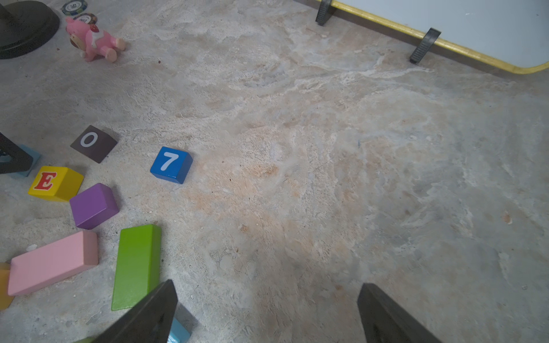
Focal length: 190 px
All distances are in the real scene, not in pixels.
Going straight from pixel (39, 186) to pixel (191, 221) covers 15.6 centimetres.
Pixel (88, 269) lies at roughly 17.8 centimetres from the camera.
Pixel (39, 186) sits 19.1 centimetres from the camera.
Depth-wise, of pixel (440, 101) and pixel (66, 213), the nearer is pixel (66, 213).
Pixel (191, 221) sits 19.1 centimetres from the camera.
